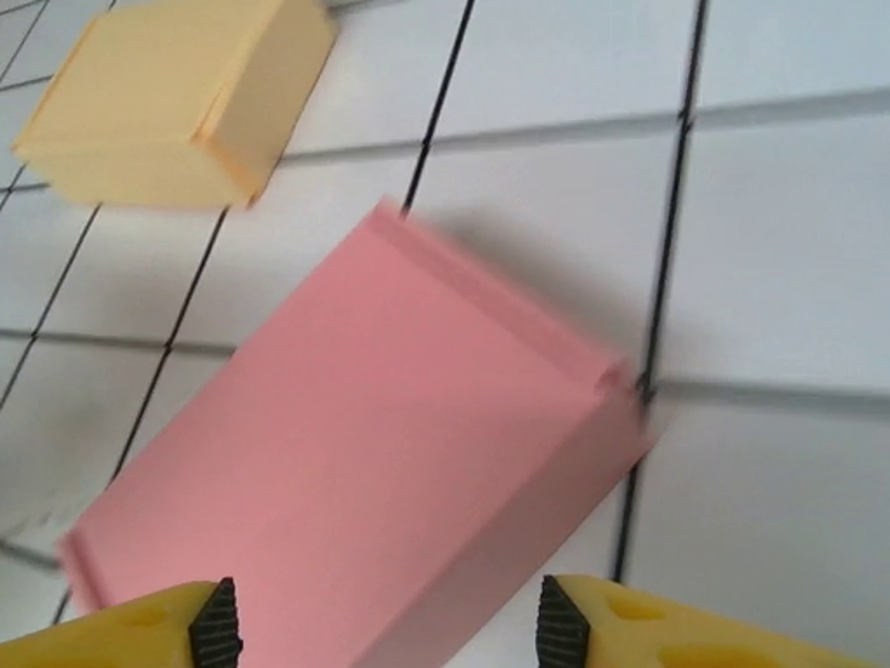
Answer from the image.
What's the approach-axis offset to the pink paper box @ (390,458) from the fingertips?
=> ~3.2 in.
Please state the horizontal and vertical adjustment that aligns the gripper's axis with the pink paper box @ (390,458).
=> 0.1 in right, 1.2 in down.
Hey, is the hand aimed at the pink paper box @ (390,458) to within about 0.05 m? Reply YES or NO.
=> YES.
